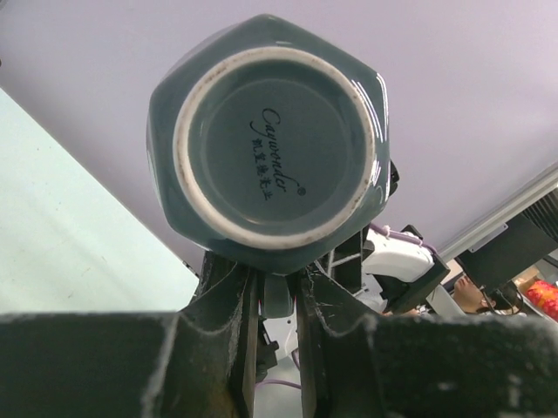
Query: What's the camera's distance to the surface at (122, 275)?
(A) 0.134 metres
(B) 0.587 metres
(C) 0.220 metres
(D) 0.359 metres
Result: B
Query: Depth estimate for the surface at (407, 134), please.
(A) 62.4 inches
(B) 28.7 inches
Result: B
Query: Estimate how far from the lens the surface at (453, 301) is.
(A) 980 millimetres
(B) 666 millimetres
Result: A
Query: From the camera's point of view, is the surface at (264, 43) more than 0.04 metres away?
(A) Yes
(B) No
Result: A
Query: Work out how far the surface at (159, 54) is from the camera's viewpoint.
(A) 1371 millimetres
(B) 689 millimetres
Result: B
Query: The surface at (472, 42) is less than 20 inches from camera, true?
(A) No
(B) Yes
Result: A
